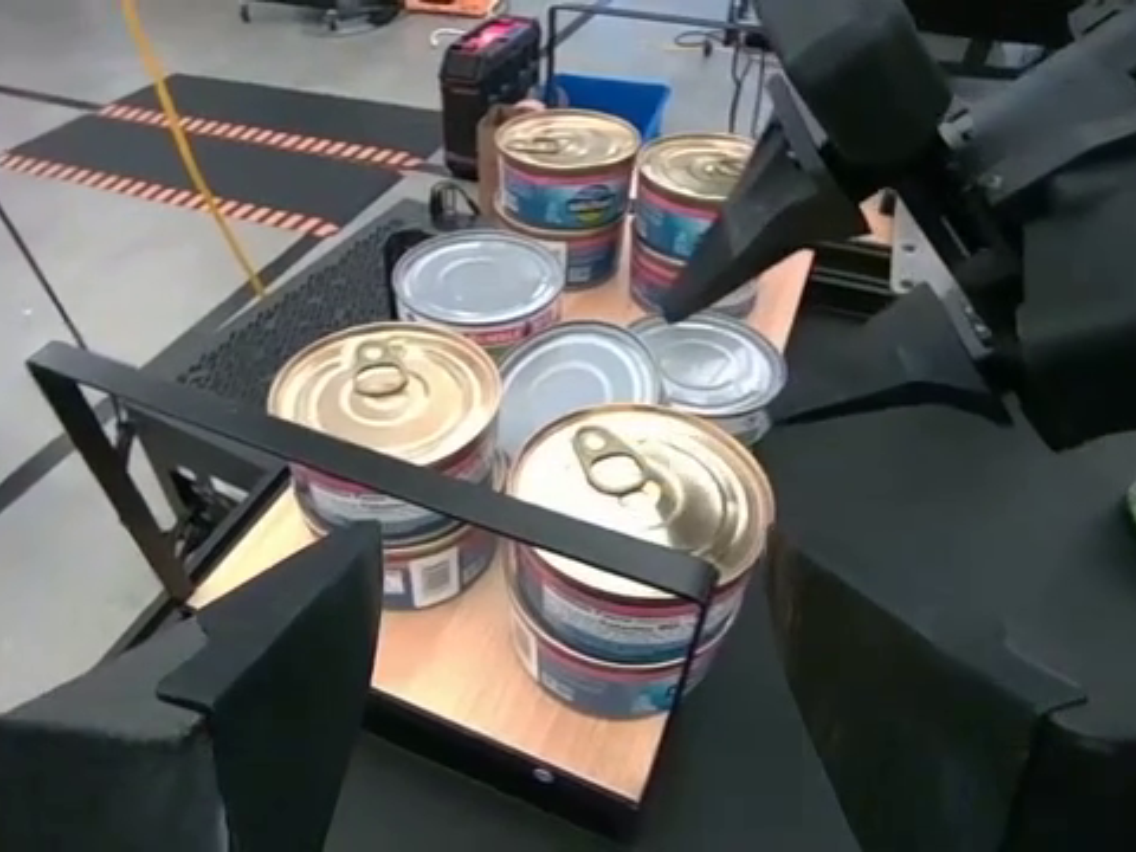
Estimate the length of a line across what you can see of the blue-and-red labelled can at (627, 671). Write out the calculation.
True size ≈ 6.6 cm
Opposite edges: (513, 648), (692, 685)
Apparent size = √((692 - 513)² + (685 - 648)²) = 183 px
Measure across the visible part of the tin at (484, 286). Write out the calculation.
True size ≈ 8.8 cm
Opposite edges: (406, 254), (559, 317)
Apparent size = √((559 - 406)² + (317 - 254)²) = 165 px
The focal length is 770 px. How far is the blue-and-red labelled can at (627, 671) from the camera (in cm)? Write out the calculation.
Distance = focal length × true size / apparent size = 770 × 6.6 / 183 = 27.8 cm
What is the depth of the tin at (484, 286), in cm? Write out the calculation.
Distance = focal length × true size / apparent size = 770 × 8.8 / 165 = 41.1 cm
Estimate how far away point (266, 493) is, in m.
0.39
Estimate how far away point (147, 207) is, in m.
2.42
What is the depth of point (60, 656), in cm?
126.4
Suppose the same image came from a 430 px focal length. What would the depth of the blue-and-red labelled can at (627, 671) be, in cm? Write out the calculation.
Distance = focal length × true size / apparent size = 430 × 6.6 / 183 = 15.5 cm
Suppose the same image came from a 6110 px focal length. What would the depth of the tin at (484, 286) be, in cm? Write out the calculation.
Distance = focal length × true size / apparent size = 6110 × 8.8 / 165 = 325.9 cm
